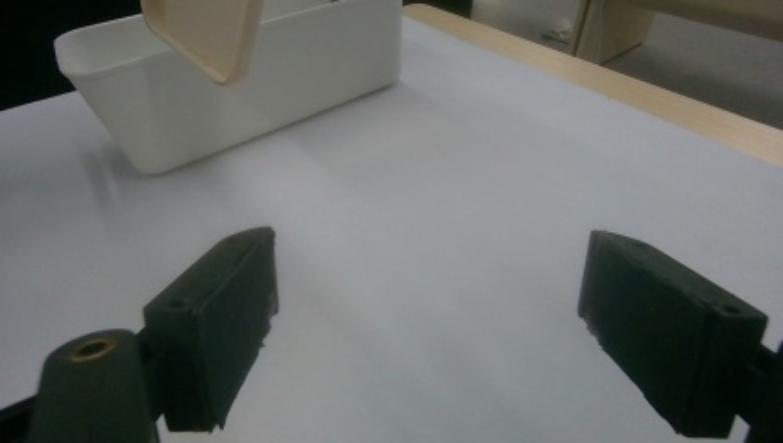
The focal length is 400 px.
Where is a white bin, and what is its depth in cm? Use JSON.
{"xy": [174, 117], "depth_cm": 30.3}
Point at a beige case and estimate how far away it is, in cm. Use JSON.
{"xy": [207, 28], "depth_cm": 22.5}
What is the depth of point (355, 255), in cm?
26.0
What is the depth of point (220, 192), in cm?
31.2
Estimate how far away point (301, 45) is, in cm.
32.6
